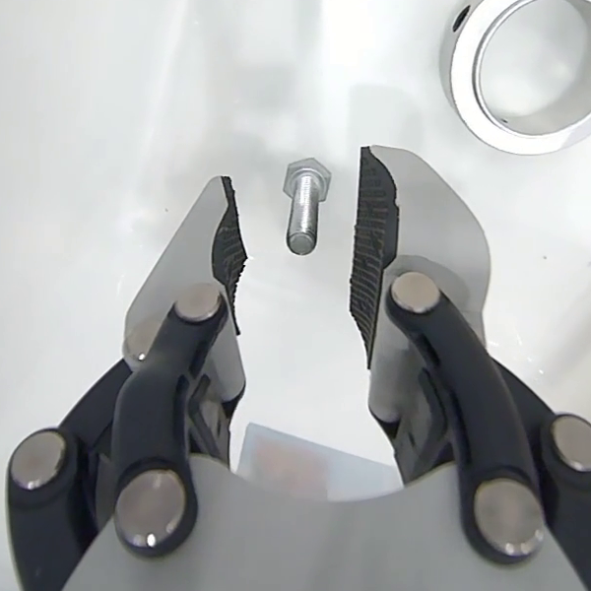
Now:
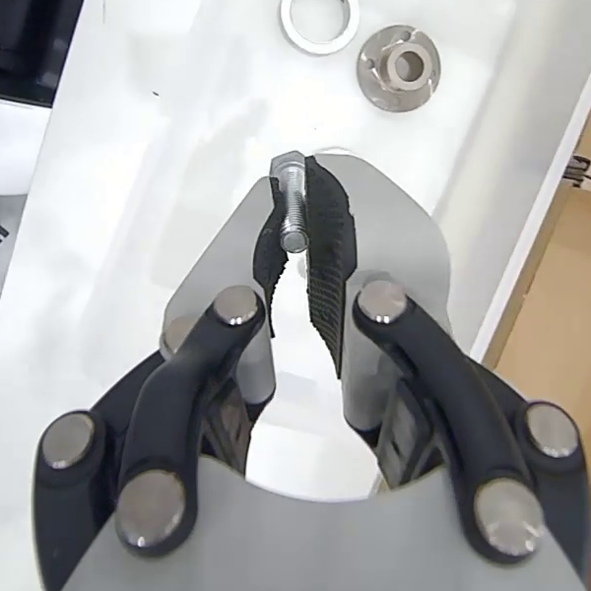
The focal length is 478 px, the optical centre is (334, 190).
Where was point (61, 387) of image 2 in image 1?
[17, 371]
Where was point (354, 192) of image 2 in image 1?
moved
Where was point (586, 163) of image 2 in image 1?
out of view
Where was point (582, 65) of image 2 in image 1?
out of view
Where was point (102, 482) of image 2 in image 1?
on the gripper
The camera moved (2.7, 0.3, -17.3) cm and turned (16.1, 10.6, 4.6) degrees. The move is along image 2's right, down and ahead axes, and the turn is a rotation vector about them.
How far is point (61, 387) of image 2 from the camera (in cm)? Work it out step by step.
In image 1: (17, 371)
Lens distortion: small
Without the rotation = (17, 371) rotated by (-16.1, -10.6, -4.6) degrees = (-188, 645)
Parallax in y = 645 - 387 = 258 px
Pixels from centre = 645 - 190 = 455 px
Depth = (focal length · move down - pixels from centre · move ahead) / parallax = (478 · 0.3 - 455 · (-17.3)) / 258 = (143.4 - (-7871.5)) / 258 = 8014.9 / 258 = 31.1 cm
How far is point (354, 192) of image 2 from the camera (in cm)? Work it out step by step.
In image 1: it moved, so can't triangulate
Depth ≈ 10.9 cm
